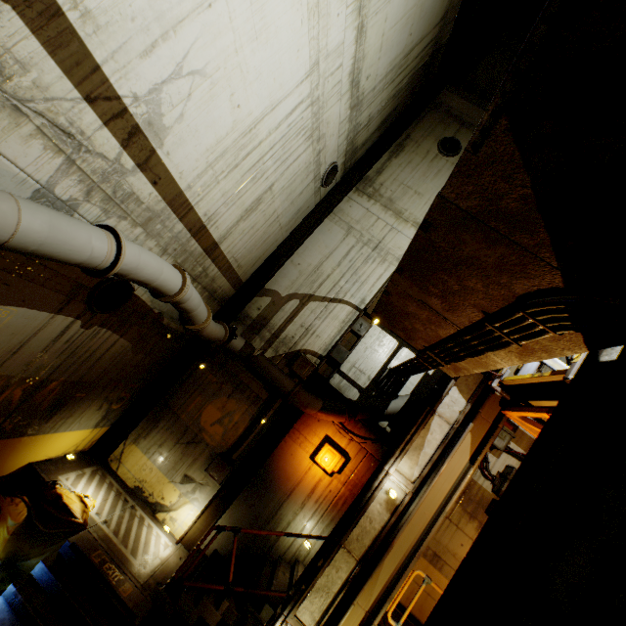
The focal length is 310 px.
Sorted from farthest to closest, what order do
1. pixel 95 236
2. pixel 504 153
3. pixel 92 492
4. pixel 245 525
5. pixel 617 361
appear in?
pixel 245 525
pixel 92 492
pixel 95 236
pixel 617 361
pixel 504 153

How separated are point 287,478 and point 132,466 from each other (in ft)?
14.0

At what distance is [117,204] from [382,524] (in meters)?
7.02

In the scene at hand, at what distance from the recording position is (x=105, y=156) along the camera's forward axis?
13.3ft

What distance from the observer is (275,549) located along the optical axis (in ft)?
26.1

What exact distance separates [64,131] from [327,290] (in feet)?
23.6

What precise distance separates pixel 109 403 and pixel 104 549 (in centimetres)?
308

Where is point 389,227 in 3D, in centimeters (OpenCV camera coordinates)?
(254, -283, 1034)

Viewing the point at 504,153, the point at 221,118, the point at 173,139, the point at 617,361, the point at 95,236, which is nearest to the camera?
the point at 504,153

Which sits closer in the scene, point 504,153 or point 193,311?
point 504,153

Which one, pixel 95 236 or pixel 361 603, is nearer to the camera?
pixel 95 236

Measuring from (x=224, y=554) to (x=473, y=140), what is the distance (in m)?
9.92

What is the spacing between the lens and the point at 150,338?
7531 mm

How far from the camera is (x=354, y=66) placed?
23.7 feet

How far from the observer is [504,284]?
3.03 meters

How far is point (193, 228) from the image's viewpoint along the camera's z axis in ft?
20.6

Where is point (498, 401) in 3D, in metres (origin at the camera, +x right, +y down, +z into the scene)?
(3.70, 1.77, 6.25)

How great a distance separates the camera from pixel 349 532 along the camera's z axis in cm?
571

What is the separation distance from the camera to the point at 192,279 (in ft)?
24.2

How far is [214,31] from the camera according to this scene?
419 cm

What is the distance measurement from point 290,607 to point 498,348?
5669 mm

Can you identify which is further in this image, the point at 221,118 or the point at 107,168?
the point at 221,118

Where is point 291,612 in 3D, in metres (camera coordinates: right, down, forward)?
(-0.36, 5.19, 5.41)
